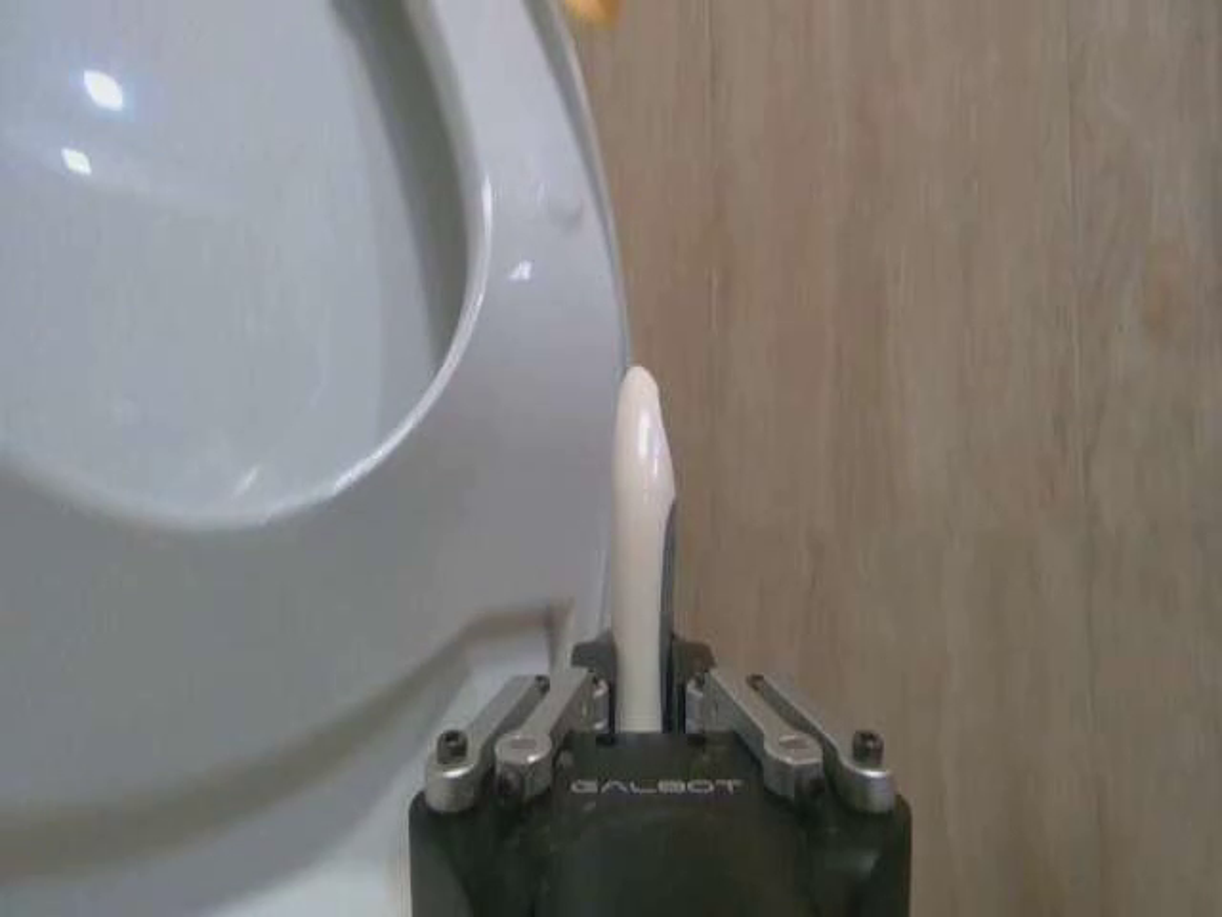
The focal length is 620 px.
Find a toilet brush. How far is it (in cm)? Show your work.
Location: (646, 535)
Edge pixels: (611, 548), (667, 549)
Size in the image = sqrt((667 - 611)^2 + (549 - 548)^2) = 56 px
Actual size: about 1.6 cm
Depth = focal length * actual size / size in the image = 620 * 1.6 / 56 = 17.7 cm
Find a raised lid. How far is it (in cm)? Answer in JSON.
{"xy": [191, 289], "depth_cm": 26.2}
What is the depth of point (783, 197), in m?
0.607
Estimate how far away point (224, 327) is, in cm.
26.8
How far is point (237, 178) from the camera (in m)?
0.280
